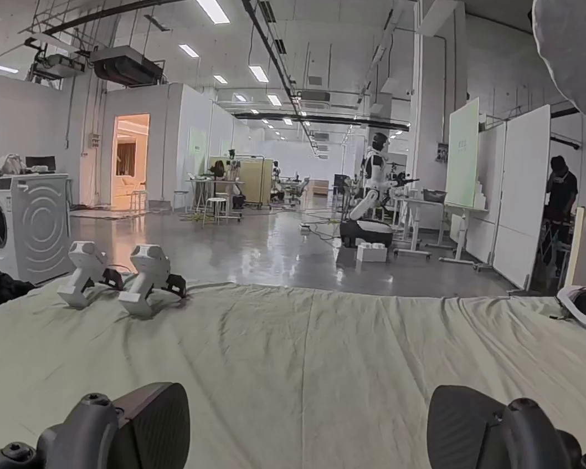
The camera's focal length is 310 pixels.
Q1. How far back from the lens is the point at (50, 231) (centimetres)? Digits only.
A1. 196.5

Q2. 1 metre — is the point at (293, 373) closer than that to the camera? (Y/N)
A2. Y.

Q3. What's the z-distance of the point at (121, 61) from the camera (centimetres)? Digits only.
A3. 510.7

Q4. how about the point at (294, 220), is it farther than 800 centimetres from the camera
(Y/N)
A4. N.

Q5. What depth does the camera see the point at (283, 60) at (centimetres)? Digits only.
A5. 682.7

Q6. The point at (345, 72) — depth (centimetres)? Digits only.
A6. 683.2

